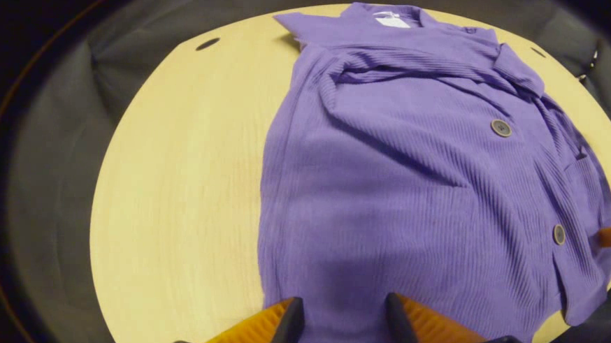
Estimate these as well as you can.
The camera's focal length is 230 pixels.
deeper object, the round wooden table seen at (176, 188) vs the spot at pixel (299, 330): the round wooden table seen at (176, 188)
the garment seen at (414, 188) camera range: 14.3 centimetres
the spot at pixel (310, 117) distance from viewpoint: 18.3 centimetres
